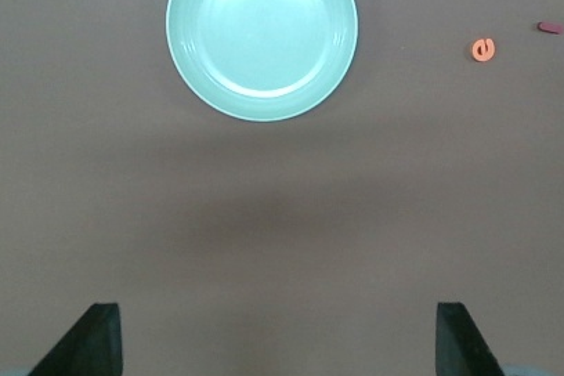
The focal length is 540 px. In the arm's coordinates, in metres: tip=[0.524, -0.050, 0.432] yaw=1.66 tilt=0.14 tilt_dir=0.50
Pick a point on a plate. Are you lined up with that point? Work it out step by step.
Plate: at (261, 21)
Going straight down, the gripper lands at: (281, 82)
Gap right in the image ~ -0.018 m
Gap up in the image ~ 0.066 m
Image right, in the arm's axes = (cos(yaw), sin(yaw)) = (cos(1.66), sin(1.66)) = (-0.089, 0.996)
Image up, in the arm's axes = (-sin(yaw), cos(yaw)) = (-0.996, -0.089)
Move = gap right * image right + gap up * image up = -0.018 * (-0.089, 0.996) + 0.066 * (-0.996, -0.089) = (-0.064, -0.024) m
Target = tip + move = (0.524, -0.050) + (-0.064, -0.024) = (0.460, -0.074) m
Length of the move = sqrt((-0.064)**2 + (-0.024)**2) = 0.068 m
Lined up (within 0.02 m)? 0.068 >= 0.02, so no
